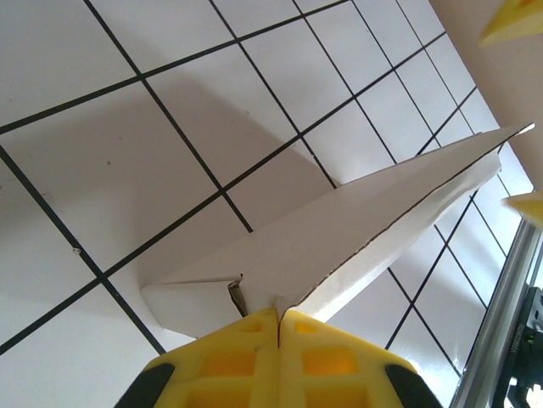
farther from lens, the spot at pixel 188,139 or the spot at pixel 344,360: the spot at pixel 188,139
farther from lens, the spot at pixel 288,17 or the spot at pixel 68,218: the spot at pixel 288,17
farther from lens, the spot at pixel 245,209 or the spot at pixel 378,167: the spot at pixel 378,167
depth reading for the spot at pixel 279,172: 28.5 centimetres
